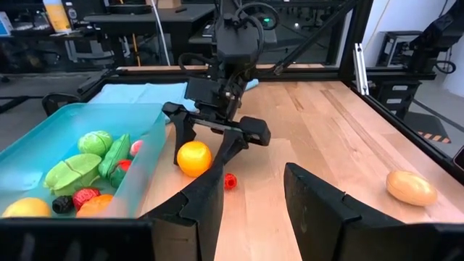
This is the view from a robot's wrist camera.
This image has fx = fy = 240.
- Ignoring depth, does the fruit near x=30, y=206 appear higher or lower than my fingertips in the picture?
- Lower
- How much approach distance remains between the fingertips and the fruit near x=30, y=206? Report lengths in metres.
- 0.117 m
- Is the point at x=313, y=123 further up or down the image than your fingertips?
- Up
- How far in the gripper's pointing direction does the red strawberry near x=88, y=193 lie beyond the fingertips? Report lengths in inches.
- 5.9 in
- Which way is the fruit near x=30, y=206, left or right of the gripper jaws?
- Left
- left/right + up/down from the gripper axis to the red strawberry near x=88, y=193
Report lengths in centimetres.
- 19.4 cm left; 11.5 cm down
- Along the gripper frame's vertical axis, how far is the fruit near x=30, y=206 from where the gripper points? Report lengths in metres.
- 0.110 m down
